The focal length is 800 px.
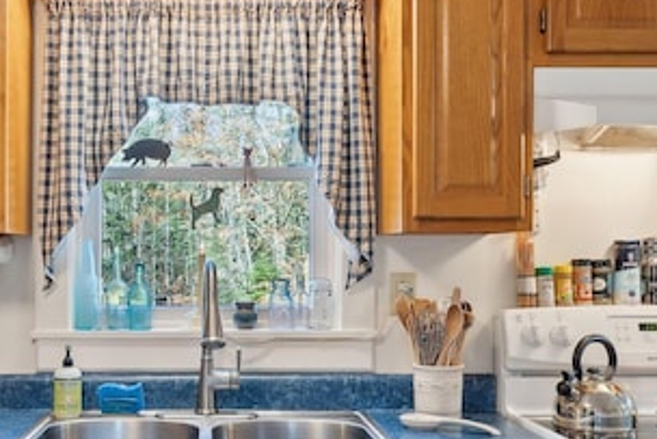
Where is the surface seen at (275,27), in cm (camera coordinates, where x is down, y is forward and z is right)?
(-53, 224, -15)

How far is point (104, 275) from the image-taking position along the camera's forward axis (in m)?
2.30

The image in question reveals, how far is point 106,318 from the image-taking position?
2.26m

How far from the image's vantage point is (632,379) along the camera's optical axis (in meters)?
2.28

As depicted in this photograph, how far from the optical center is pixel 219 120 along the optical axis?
2356 mm

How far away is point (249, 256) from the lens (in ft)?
7.77

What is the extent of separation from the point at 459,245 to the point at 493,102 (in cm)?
49

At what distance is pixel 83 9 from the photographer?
2172mm

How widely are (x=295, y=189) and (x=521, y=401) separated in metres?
0.86

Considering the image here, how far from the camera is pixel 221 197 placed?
7.74ft

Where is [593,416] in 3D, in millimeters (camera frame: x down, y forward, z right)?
(469, 2003, 617)

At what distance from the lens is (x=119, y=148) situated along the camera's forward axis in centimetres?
218

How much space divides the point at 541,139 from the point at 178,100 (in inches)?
38.4

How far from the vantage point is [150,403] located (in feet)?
7.08

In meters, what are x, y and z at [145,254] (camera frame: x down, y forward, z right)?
(0.10, 2.33, -0.54)

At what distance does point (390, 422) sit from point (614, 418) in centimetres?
52

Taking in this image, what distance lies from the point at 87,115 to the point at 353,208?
78cm

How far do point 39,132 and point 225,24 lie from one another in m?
0.60
